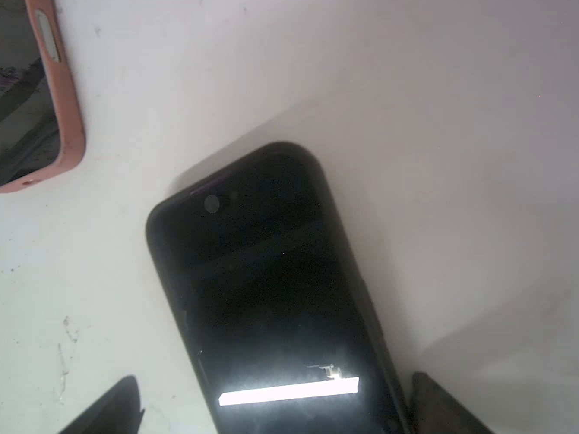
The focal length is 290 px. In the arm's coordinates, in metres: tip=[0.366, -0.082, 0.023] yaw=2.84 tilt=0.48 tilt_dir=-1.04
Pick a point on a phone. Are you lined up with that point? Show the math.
Phone: pixel (268, 296)
Where the gripper would land: (280, 375)
Offset right in the image ≈ -0.004 m
Offset up in the image ≈ 0.028 m
Image right, in the arm's axes = (cos(yaw), sin(yaw)) = (cos(2.84), sin(2.84)) = (-0.955, 0.297)
Image up, in the arm's axes = (-sin(yaw), cos(yaw)) = (-0.297, -0.955)
Move = offset right × image right + offset up × image up = -0.004 × (-0.955, 0.297) + 0.028 × (-0.297, -0.955) = (-0.004, -0.028) m
Goal = tip + move = (0.366, -0.082) + (-0.004, -0.028) = (0.362, -0.110) m
Length of the move = √((-0.004)² + (-0.028)²) = 0.028 m
Lined up (within 0.02 m)? 0.028 ≥ 0.02, so no
